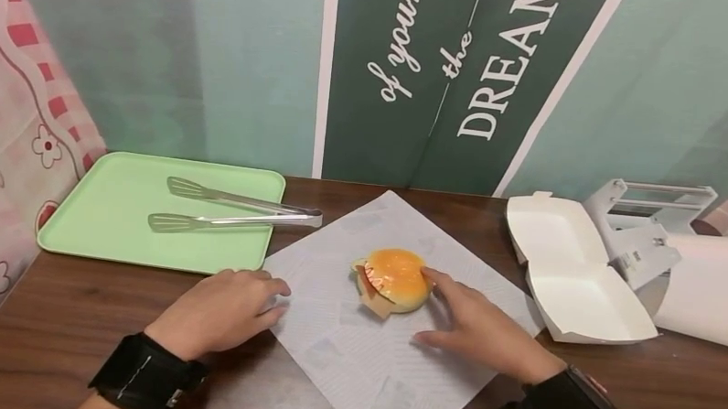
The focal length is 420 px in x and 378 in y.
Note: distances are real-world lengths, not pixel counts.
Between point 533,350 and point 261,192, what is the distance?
414 millimetres

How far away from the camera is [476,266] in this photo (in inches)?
24.03

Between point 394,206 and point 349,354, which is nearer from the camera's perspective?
point 349,354

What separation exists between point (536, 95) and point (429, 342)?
0.378m

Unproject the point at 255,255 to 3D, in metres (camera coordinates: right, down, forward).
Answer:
(-0.148, 0.076, 0.561)

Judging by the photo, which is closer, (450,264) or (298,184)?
(450,264)

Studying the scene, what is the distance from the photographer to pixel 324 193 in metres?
0.671

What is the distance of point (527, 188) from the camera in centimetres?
70.5

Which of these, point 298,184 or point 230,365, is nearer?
point 230,365

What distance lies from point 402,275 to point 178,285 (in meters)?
0.286

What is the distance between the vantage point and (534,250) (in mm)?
612

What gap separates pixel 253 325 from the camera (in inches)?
16.09

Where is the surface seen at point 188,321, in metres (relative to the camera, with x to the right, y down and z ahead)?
(-0.156, 0.115, 0.359)

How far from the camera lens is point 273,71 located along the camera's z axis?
0.541 meters

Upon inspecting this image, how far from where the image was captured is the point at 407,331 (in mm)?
525

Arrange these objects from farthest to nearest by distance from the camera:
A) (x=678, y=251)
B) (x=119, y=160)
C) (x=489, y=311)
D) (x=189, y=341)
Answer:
(x=119, y=160), (x=678, y=251), (x=489, y=311), (x=189, y=341)

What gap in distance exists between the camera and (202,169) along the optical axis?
25.38 inches

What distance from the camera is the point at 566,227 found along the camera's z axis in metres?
0.656

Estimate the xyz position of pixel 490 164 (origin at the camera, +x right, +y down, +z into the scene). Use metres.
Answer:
(0.193, -0.069, 0.675)

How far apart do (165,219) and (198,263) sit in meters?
0.083

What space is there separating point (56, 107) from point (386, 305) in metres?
0.536

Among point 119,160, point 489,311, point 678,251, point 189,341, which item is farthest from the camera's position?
point 119,160

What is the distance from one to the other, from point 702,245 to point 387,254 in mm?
361
